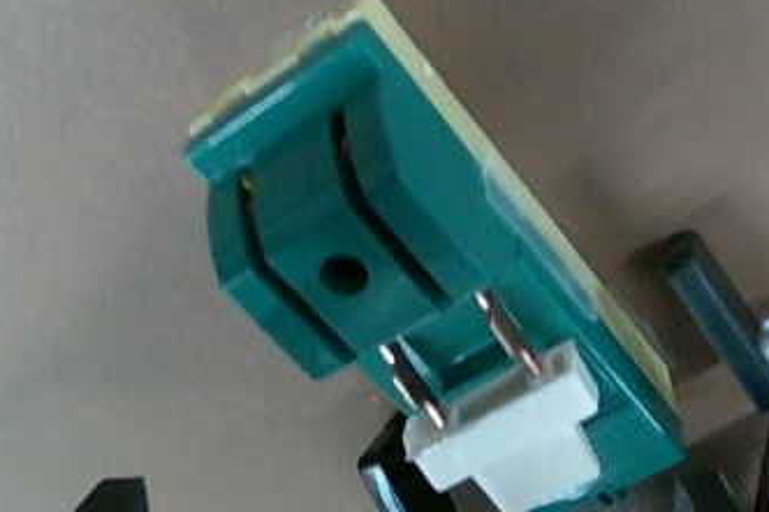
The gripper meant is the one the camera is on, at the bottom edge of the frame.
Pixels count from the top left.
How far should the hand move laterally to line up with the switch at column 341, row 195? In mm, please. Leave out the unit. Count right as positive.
-11
